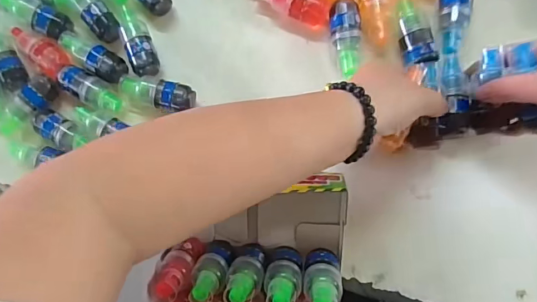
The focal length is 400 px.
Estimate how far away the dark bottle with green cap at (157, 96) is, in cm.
42.1
